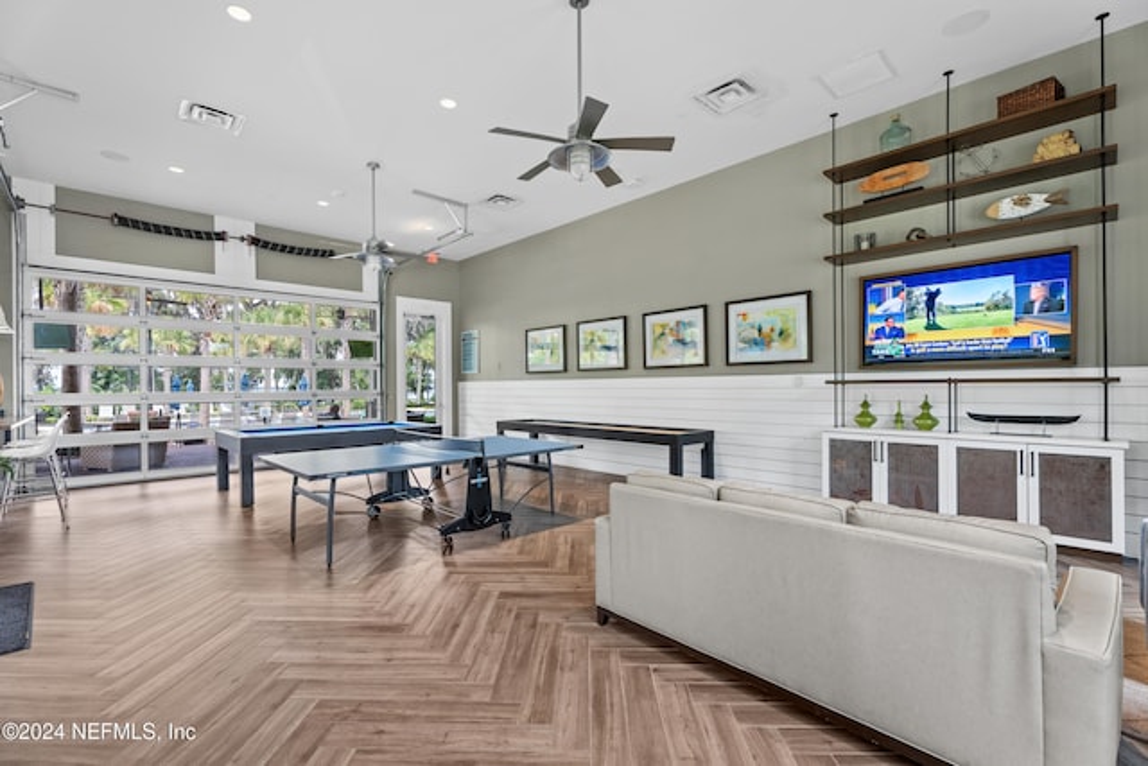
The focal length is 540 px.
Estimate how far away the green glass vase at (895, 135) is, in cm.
437.5
